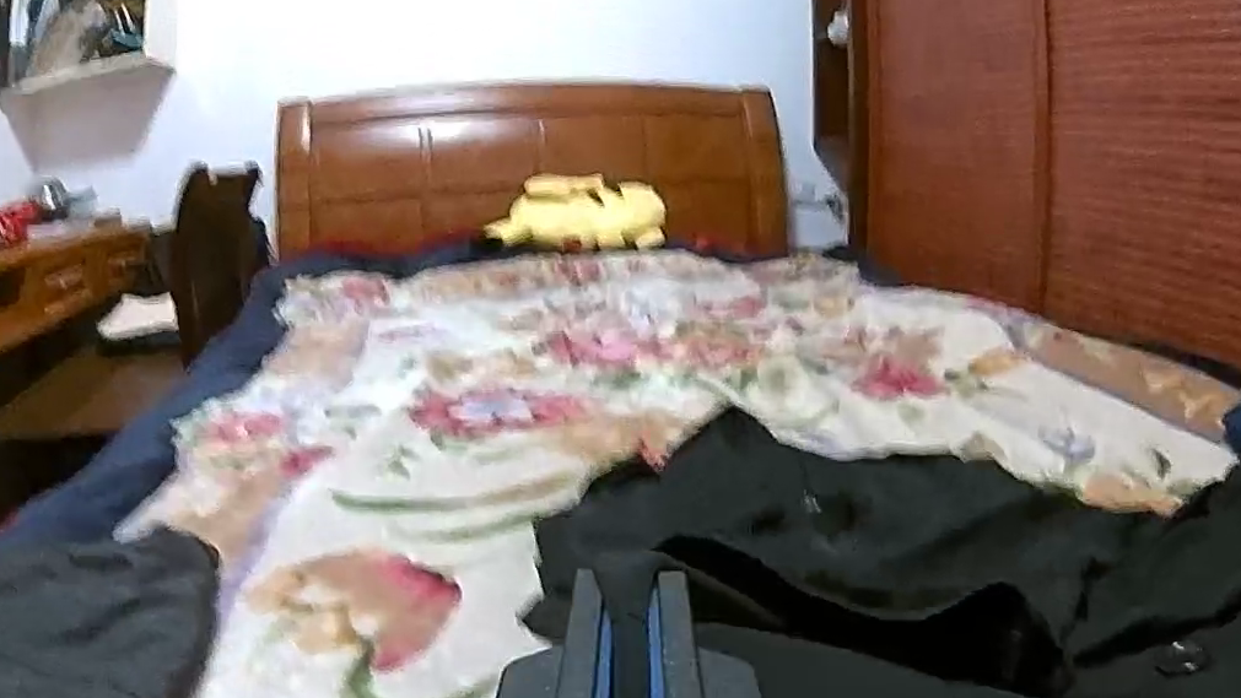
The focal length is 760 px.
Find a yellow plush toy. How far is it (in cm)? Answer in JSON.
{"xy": [565, 215], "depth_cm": 180.6}
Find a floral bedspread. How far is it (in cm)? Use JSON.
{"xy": [367, 492], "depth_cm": 64.3}
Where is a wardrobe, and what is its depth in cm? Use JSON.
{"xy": [1138, 81], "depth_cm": 94.0}
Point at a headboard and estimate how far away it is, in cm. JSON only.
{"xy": [394, 171], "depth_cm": 187.1}
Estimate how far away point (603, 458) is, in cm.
73.2
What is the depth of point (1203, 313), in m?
0.906
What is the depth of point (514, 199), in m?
1.958
